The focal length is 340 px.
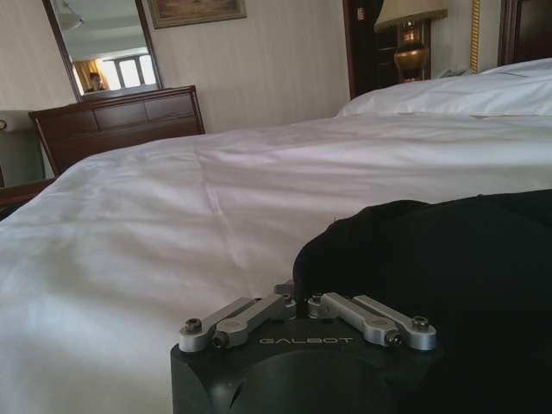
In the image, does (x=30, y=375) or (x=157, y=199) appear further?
(x=157, y=199)

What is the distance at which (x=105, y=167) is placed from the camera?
949 mm

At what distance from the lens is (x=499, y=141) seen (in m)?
0.48

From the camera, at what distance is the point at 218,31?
2.99 m

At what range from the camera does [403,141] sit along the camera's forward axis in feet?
1.87

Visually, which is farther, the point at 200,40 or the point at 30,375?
the point at 200,40

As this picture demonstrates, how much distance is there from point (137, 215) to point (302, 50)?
321.1 cm

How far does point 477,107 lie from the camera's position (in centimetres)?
84.8

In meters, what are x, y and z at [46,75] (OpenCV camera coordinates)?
(-1.856, -1.092, 2.706)

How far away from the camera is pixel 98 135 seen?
2514 mm

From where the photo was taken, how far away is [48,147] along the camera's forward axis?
96.20 inches

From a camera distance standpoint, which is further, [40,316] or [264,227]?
[264,227]

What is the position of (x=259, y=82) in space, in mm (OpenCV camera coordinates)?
(-172, -1225, 3220)

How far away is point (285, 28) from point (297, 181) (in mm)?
3134

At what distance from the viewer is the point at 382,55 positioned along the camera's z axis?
10.620 ft

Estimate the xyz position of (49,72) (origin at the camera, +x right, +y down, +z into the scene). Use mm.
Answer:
(-1830, -1114, 2709)

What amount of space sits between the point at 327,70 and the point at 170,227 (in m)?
3.37

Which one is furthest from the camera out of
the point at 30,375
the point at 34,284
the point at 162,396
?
the point at 34,284

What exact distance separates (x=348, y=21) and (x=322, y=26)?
0.801 ft

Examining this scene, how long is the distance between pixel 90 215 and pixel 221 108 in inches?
111.87

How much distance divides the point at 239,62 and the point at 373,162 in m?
2.92

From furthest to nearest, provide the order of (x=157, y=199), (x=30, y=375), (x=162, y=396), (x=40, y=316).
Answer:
(x=157, y=199), (x=40, y=316), (x=30, y=375), (x=162, y=396)

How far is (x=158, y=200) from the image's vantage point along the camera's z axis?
1.712 ft
